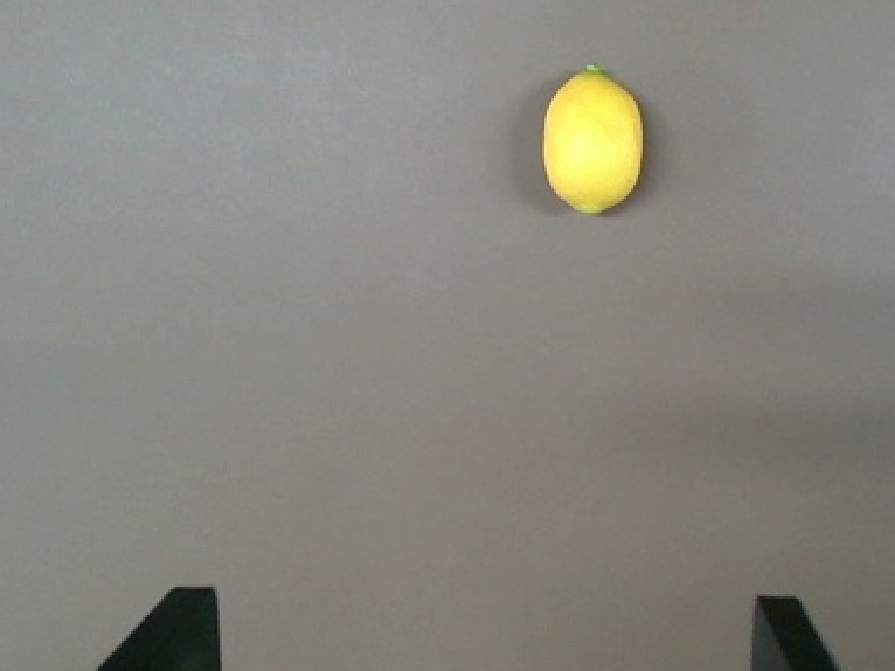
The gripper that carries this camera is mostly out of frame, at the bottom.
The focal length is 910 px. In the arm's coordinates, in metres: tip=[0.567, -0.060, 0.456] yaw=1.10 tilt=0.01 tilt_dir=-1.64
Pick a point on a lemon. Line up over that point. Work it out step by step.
Lemon: pixel (592, 129)
Where the gripper would land: (538, 326)
Error right in the image ≈ 0.036 m
Error up in the image ≈ 0.127 m
Image right, in the arm's axes = (cos(yaw), sin(yaw)) = (cos(1.10), sin(1.10)) = (0.454, 0.891)
Image up, in the arm's axes = (-sin(yaw), cos(yaw)) = (-0.891, 0.454)
Move = error right × image right + error up × image up = 0.036 × (0.454, 0.891) + 0.127 × (-0.891, 0.454) = (-0.097, 0.090) m
New position = tip + move = (0.567, -0.060) + (-0.097, 0.090) = (0.470, 0.030) m
Distance to move = √((-0.097)² + 0.090²) = 0.132 m
Lined up to begin with (within 0.02 m)? 0.132 ≥ 0.02, so no
